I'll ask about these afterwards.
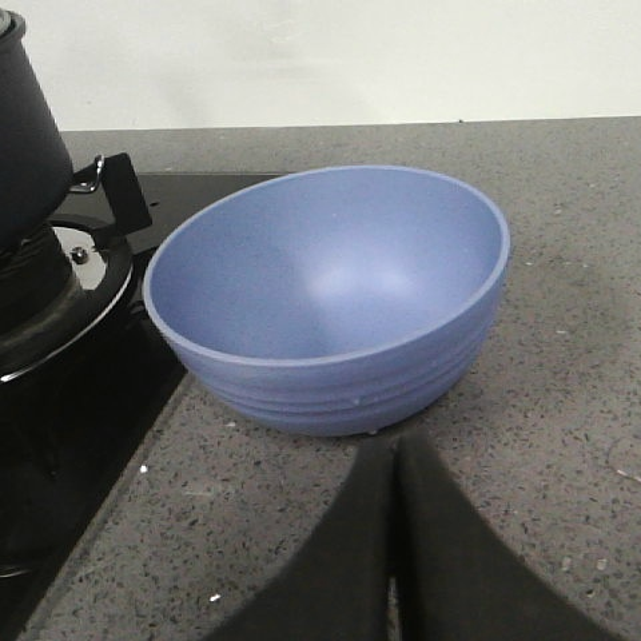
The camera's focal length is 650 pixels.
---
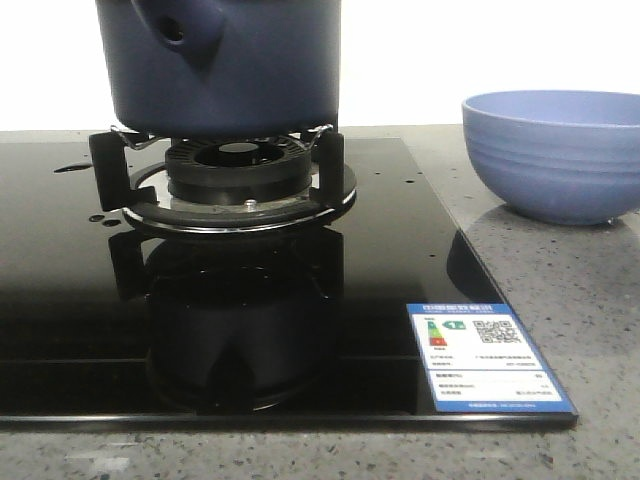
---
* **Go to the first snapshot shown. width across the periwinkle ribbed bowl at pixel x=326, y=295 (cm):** 13
